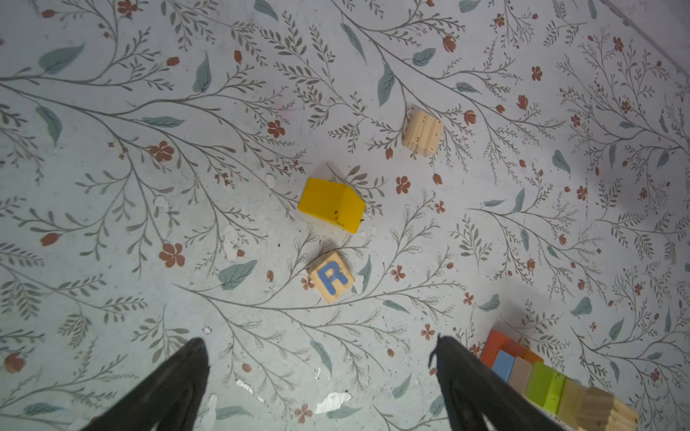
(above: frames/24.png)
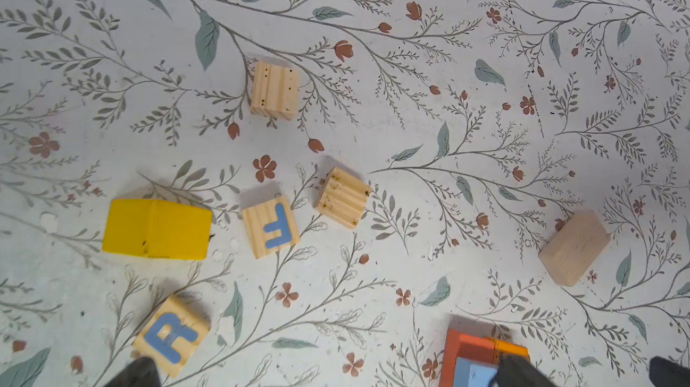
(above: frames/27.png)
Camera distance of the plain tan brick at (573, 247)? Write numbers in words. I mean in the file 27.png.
two hundred eighty-eight millimetres
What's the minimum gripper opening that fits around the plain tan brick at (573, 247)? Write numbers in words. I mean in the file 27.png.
thirty-six millimetres
